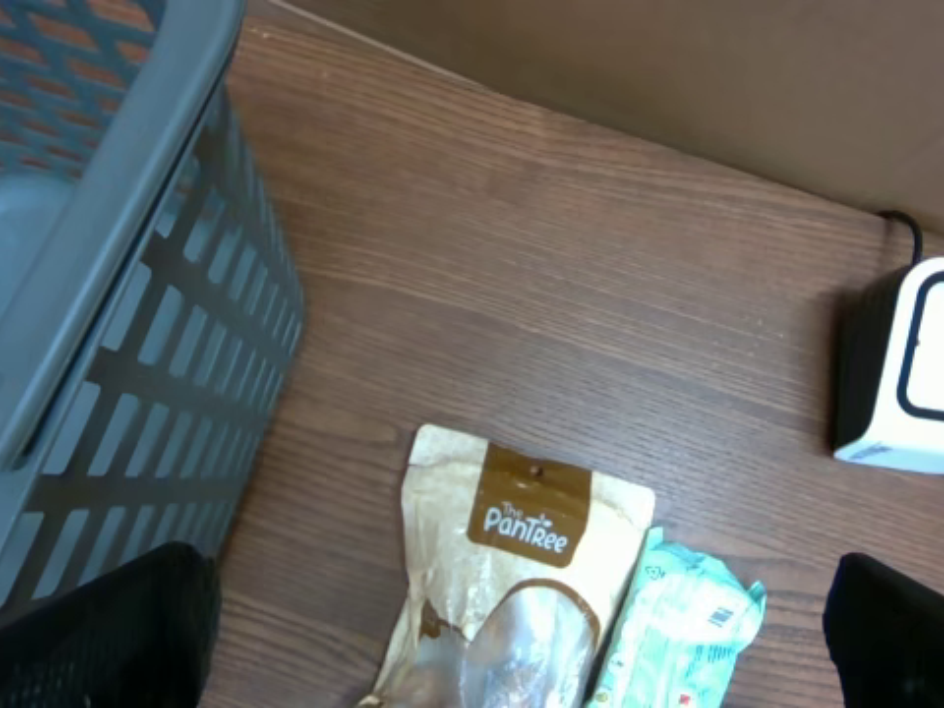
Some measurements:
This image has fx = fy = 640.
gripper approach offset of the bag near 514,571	20.0 cm
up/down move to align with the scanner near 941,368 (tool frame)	down by 9.3 cm
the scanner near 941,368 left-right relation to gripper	right
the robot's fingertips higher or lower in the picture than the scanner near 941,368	lower
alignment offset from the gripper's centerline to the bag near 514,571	left by 0.2 cm; down by 19.7 cm
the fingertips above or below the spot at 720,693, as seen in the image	above
